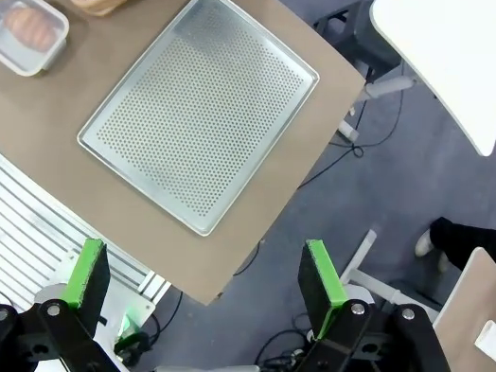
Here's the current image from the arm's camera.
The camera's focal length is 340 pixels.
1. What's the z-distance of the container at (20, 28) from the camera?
Approx. 55.6 cm.
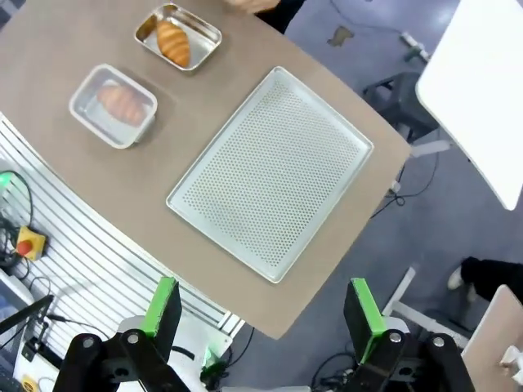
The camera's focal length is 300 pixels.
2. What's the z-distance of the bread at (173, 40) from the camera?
Approx. 56.8 cm.
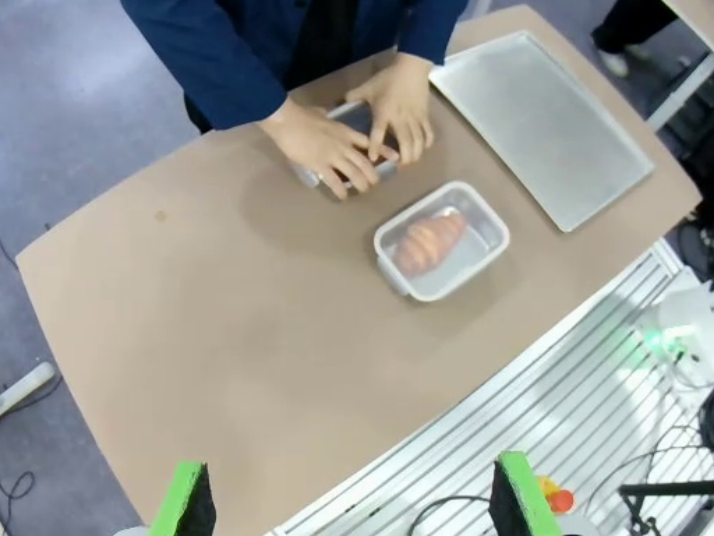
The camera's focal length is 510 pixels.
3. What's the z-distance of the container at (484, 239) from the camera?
Approx. 78.0 cm.
